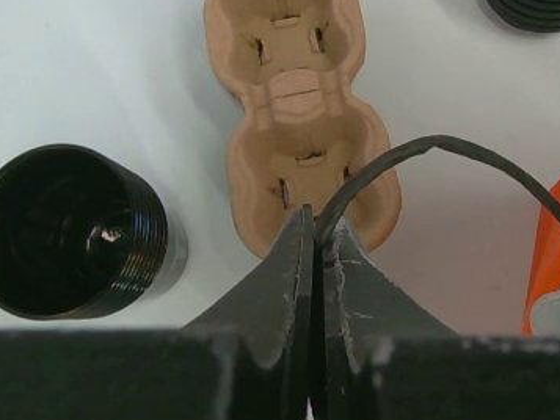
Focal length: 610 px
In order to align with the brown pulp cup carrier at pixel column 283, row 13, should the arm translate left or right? left
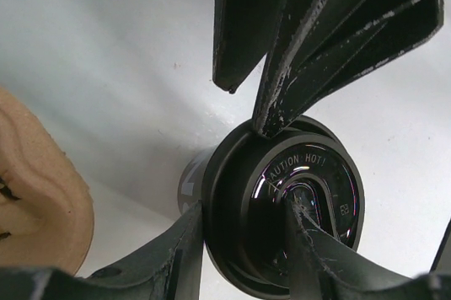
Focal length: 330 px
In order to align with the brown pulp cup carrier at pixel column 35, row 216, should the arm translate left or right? left
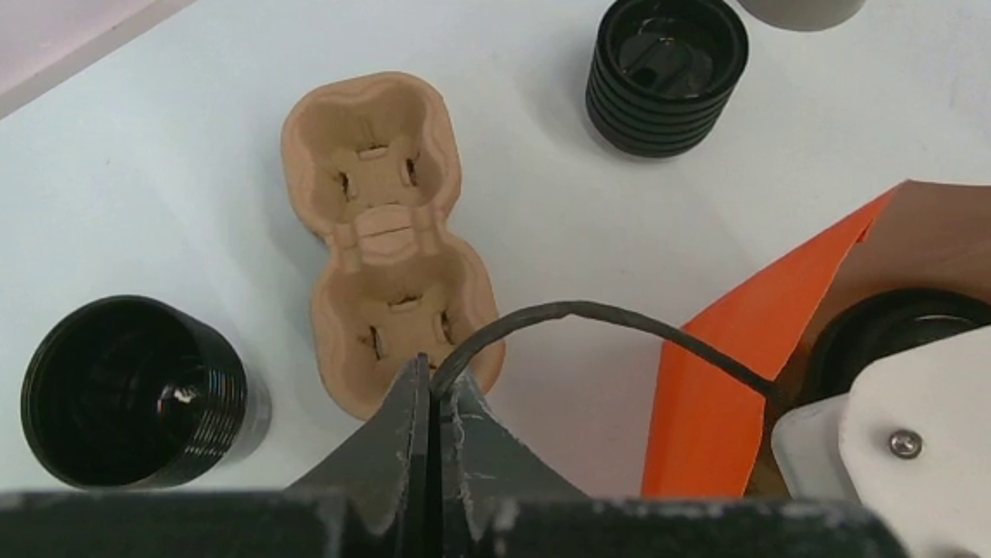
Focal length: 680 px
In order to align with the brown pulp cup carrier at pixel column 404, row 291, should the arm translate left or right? left
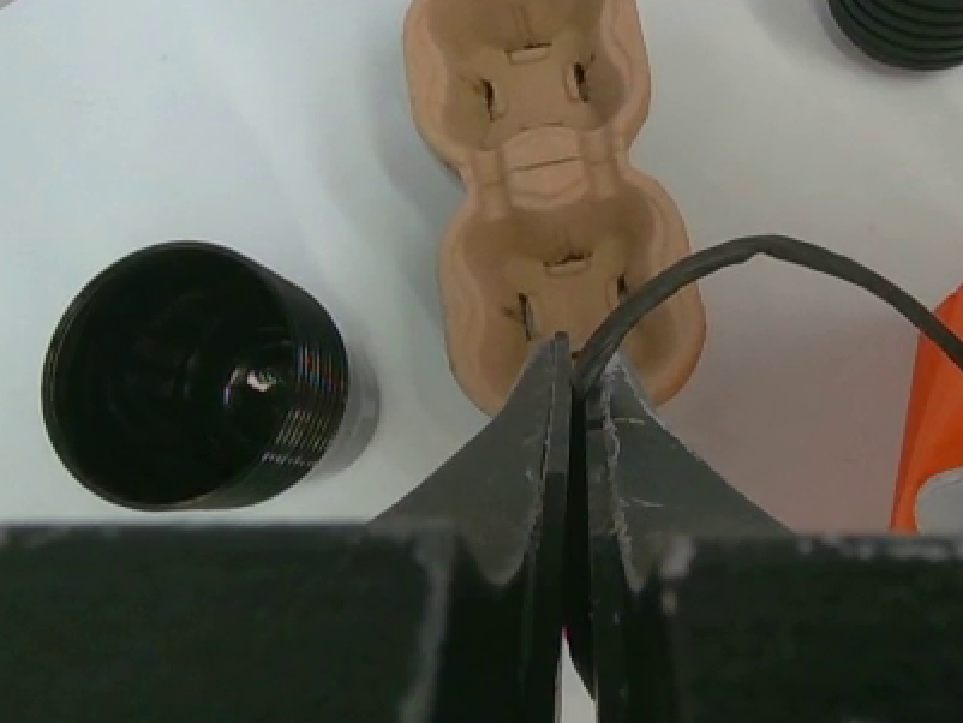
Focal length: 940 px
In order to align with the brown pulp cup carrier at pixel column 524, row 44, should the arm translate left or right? left
